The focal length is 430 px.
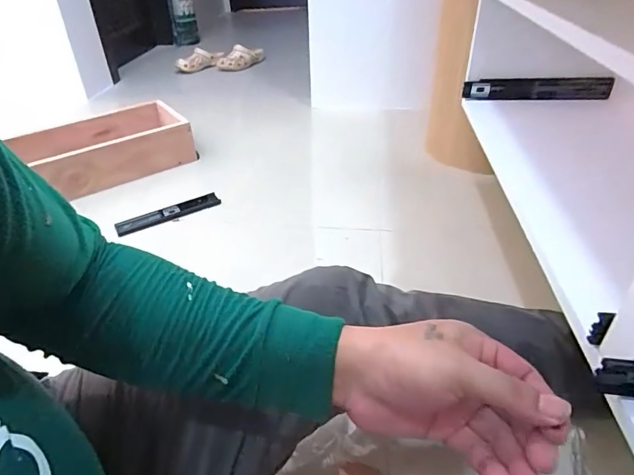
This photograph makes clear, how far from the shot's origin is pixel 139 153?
1.17 m

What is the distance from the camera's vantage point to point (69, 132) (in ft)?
3.96

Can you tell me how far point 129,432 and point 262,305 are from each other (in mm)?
187

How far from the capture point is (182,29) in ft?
8.39

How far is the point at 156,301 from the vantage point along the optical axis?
12.90 inches

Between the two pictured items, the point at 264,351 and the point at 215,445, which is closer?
the point at 264,351

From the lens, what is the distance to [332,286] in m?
0.48

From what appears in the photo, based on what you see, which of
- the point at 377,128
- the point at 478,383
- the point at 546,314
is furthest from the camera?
the point at 377,128

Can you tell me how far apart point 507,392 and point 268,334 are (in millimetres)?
157

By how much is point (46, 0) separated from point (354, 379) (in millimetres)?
1994

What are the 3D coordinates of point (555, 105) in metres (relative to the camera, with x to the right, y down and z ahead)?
(0.484, -0.273, 0.915)

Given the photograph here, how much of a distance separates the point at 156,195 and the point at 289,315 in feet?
3.19

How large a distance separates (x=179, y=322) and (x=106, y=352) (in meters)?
0.06

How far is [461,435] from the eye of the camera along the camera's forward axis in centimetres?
32.2

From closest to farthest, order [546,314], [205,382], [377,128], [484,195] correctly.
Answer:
[205,382], [546,314], [484,195], [377,128]

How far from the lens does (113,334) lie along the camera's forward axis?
0.31 meters

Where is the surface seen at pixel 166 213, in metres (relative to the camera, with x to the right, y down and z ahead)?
(-0.366, -0.059, 1.010)

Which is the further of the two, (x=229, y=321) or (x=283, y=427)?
(x=283, y=427)

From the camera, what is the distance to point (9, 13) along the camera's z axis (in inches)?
61.80

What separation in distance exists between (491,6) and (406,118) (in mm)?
666

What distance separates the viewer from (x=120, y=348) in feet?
1.03

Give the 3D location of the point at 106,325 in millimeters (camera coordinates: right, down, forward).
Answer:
(-158, 66, 314)

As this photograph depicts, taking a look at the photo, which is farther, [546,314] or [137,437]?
[546,314]
